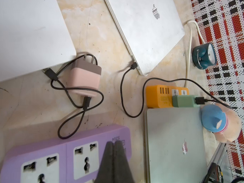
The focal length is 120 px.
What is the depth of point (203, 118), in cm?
42.1
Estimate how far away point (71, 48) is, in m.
0.17
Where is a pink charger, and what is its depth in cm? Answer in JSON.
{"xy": [85, 79], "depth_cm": 16.6}
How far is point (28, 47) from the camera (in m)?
0.14
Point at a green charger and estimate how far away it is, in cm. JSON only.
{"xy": [184, 100], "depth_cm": 26.8}
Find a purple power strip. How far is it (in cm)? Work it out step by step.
Pixel: (59, 151)
Edges: (0, 177), (131, 147)
Size in pixels = sqrt((131 - 0)^2 + (177 - 147)^2) = 134 px
Real size: about 15.8 cm
Distance = focal length * real size / size in pixels = 120 * 15.8 / 134 = 14.1 cm
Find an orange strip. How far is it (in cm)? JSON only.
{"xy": [158, 96], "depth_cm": 26.2}
